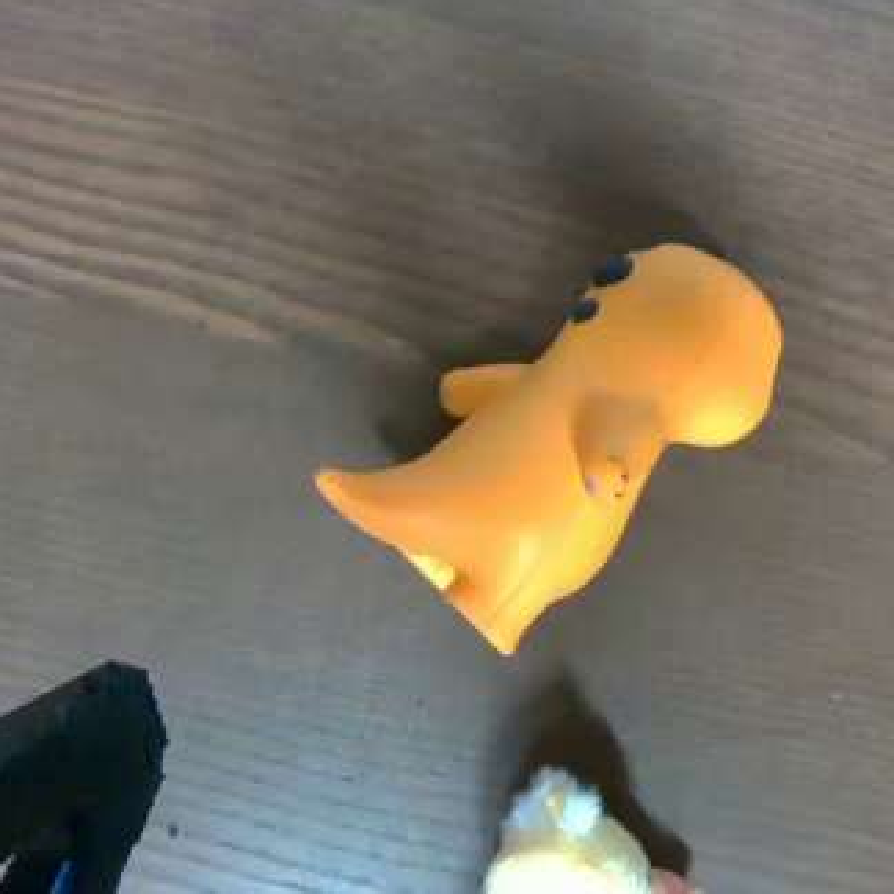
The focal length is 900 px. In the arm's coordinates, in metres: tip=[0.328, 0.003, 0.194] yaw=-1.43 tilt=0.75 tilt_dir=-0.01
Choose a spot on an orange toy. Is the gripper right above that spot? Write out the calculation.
Orange toy: at (503, 509)
Spot straight below the gripper: (480, 679)
Offset right in the image ≈ 0.002 m
Offset up in the image ≈ 0.045 m
Image right, in the arm's axes = (cos(yaw), sin(yaw)) = (cos(-1.43), sin(-1.43)) = (0.140, -0.990)
Image up, in the arm's axes = (-sin(yaw), cos(yaw)) = (0.990, 0.140)
Move = offset right × image right + offset up × image up = 0.002 × (0.140, -0.990) + 0.045 × (0.990, 0.140) = (0.045, 0.004) m
Goal = tip + move = (0.328, 0.003) + (0.045, 0.004) = (0.373, 0.007) m
Distance to move = √(0.045² + 0.004²) = 0.045 m
Lined up (within 0.02 m)? 0.045 ≥ 0.02, so no
